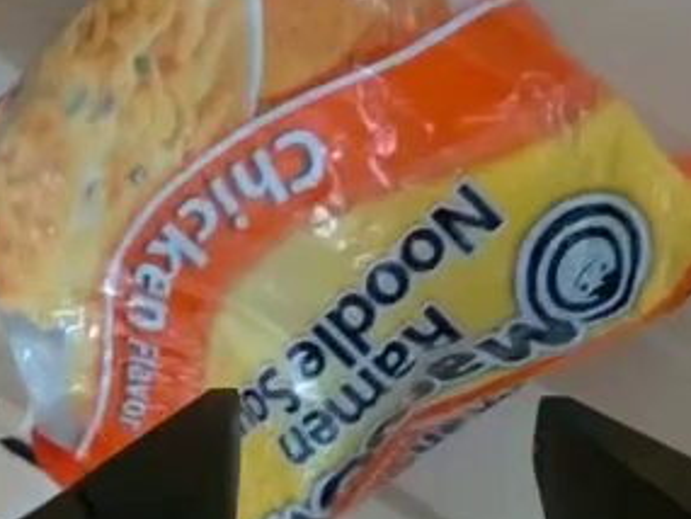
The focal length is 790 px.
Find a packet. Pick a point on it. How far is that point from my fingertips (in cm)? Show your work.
Where the fingertips would meet: at (395, 430), depth ≈ 10.9 cm
Packet: at (330, 207), depth ≈ 11.4 cm
Ahead = object depth − fingertip depth = 11.4 − 10.9 = 0.5 cm
Right of the fingertips ≈ -0.9 cm
Down from the fingertips ≈ -3.1 cm
Straight-line distance = √(ahead² + right² + down²) = √(0.5² + (-0.9)² + (-3.1)²) = 3.3 cm
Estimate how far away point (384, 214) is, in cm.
11.2
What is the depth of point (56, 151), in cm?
13.3
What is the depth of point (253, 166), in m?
0.12
